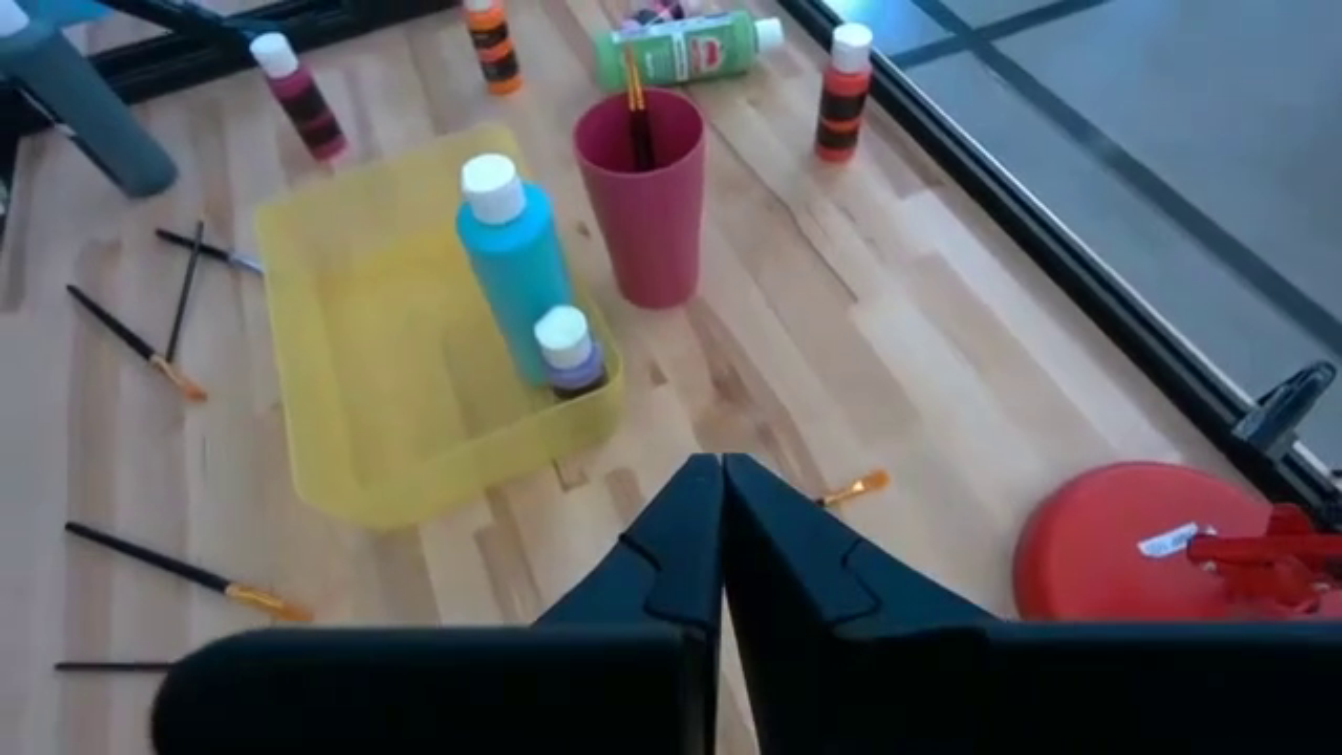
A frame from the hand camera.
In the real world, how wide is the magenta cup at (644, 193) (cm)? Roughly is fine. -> 7 cm
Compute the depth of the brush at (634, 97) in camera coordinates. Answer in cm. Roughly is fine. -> 40 cm
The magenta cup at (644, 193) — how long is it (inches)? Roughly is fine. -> 5 in
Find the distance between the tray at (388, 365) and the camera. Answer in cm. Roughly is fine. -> 47 cm
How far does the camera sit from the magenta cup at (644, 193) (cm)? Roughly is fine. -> 38 cm
